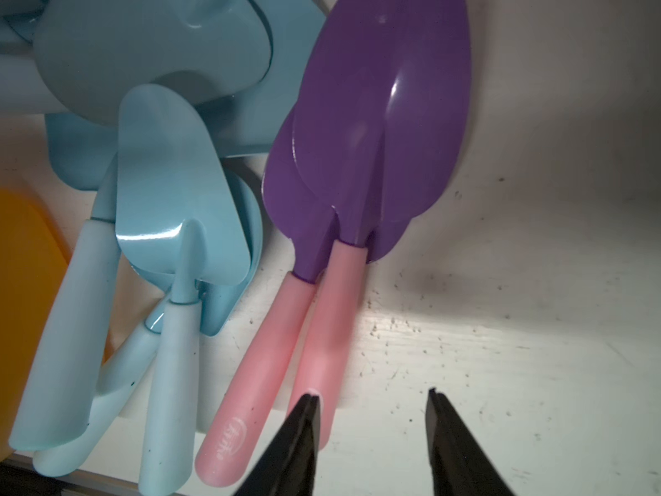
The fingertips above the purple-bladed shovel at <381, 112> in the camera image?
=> No.
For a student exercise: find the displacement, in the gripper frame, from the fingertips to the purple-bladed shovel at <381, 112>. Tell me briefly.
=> Move 0.3 centimetres right, 8.3 centimetres up and 6.2 centimetres forward.
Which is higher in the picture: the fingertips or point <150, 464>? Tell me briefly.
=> In the picture, the fingertips appear higher than point <150, 464>.
